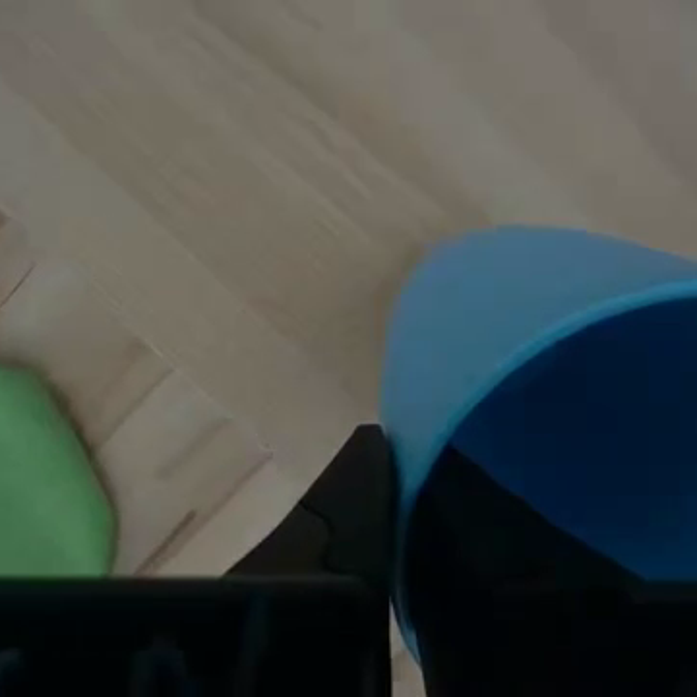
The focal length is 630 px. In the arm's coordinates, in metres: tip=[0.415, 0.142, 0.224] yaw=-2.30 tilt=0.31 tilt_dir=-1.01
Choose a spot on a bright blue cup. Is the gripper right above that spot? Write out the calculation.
Bright blue cup: at (694, 405)
Going straight down, the gripper lands at: (353, 403)
Gap right in the picture ≈ 0.068 m
Gap up in the picture ≈ 0.007 m
Picture right, in the arm's axes = (cos(yaw), sin(yaw)) = (cos(-2.30), sin(-2.30)) = (-0.666, -0.746)
Picture up, in the arm's axes = (-sin(yaw), cos(yaw)) = (0.746, -0.666)
Move = gap right × picture right + gap up × picture up = 0.068 × (-0.666, -0.746) + 0.007 × (0.746, -0.666) = (-0.040, -0.055) m
Target = tip + move = (0.415, 0.142) + (-0.040, -0.055) = (0.375, 0.087) m
Distance to move = √((-0.040)² + (-0.055)²) = 0.068 m
Lined up (within 0.02 m)? 0.068 ≥ 0.02, so no
